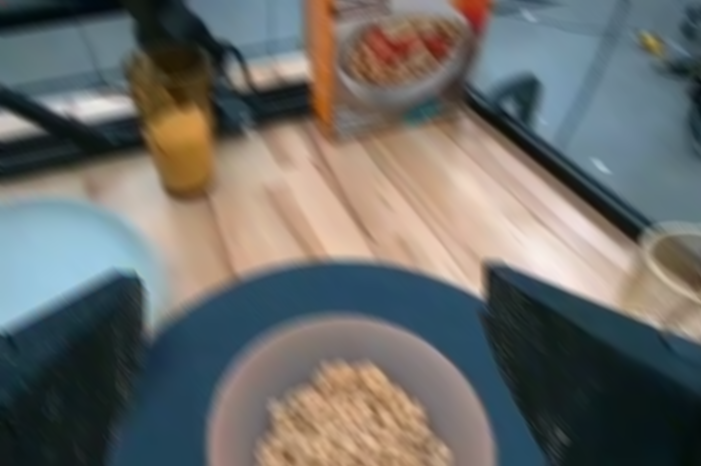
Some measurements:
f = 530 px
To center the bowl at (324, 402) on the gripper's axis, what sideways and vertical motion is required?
Adjust 27 millimetres right and 223 millimetres down.
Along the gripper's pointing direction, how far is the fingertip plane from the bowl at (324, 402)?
210 millimetres forward.
